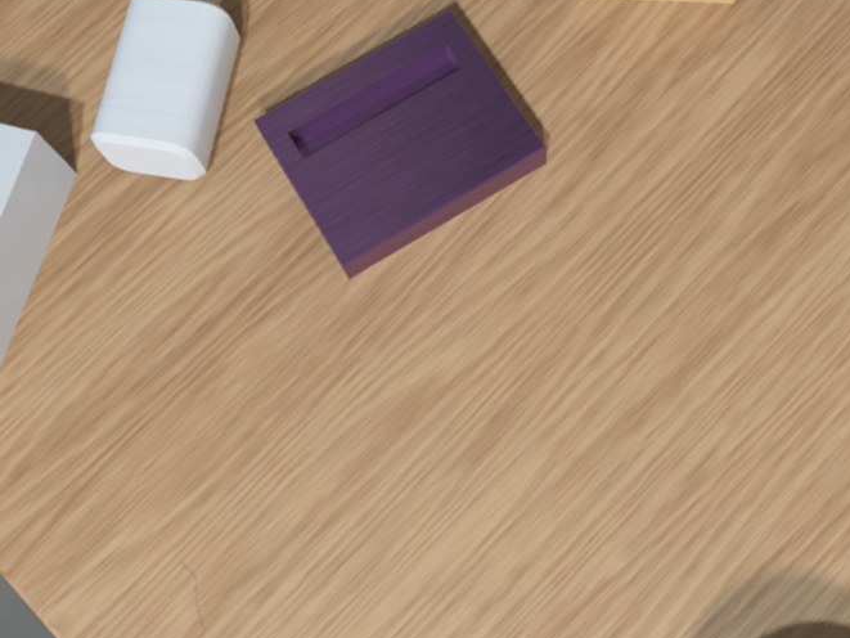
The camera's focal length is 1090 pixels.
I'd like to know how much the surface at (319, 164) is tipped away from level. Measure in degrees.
0 deg.

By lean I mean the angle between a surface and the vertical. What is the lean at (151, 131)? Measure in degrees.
90 deg.

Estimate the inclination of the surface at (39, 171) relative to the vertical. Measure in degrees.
0 deg.

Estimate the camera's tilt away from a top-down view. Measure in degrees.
17 deg.

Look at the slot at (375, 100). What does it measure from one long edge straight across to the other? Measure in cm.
0.9 centimeters.

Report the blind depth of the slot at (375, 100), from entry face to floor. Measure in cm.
0.7 centimeters.

